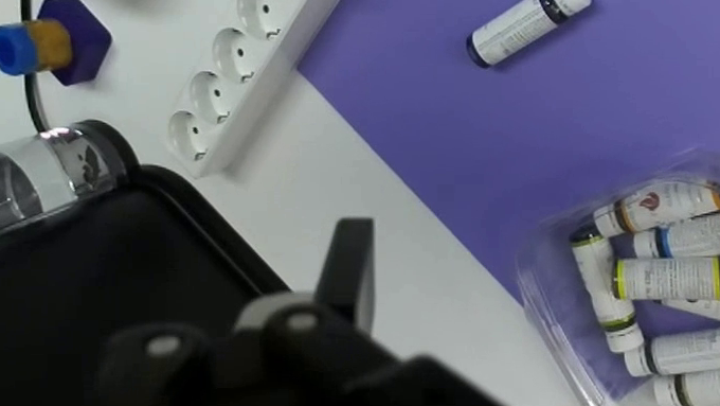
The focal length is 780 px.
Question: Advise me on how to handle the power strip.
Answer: Keep it dry and avoid the sockets.

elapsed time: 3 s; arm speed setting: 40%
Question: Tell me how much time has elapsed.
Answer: The elapsed time is 3 seconds.

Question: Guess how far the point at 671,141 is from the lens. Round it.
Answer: 17 inches from the camera.

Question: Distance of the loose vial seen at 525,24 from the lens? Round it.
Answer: Maybe 18 inches.

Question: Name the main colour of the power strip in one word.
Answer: White

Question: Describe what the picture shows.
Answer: A robot's dark gripper is above a white table with a black tray, a white power strip, and a purple surface holding small labelled bottles, most of them in a clear container.

